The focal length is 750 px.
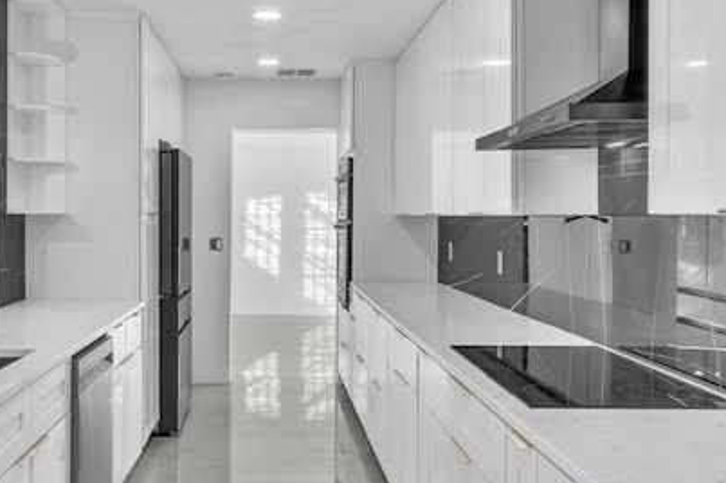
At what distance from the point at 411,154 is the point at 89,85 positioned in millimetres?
1943

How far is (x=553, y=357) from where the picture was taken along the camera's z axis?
2.50 meters

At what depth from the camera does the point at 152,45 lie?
4273 millimetres

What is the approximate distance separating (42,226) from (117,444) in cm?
130

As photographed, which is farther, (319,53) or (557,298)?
(319,53)

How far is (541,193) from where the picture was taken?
2.86 meters

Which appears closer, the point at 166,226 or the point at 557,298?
the point at 557,298

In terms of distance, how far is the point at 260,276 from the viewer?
392 inches

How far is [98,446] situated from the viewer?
115 inches

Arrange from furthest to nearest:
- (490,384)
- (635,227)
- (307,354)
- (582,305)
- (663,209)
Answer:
(307,354)
(582,305)
(635,227)
(490,384)
(663,209)

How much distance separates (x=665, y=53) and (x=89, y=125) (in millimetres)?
3122

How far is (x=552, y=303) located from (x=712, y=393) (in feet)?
4.13

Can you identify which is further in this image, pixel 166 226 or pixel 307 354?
pixel 307 354

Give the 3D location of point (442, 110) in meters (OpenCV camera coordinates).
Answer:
(0.39, -0.66, 3.81)

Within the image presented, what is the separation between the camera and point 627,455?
1.52m

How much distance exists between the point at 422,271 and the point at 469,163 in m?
2.06

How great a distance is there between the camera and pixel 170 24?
418 centimetres

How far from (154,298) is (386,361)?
157 cm

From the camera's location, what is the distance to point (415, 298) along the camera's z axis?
423cm

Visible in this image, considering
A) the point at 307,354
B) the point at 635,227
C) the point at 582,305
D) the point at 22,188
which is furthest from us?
the point at 307,354

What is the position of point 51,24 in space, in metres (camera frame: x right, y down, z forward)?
(-1.67, -1.17, 3.85)

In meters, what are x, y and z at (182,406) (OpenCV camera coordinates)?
(-1.15, 1.05, 4.73)

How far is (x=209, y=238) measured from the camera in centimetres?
591
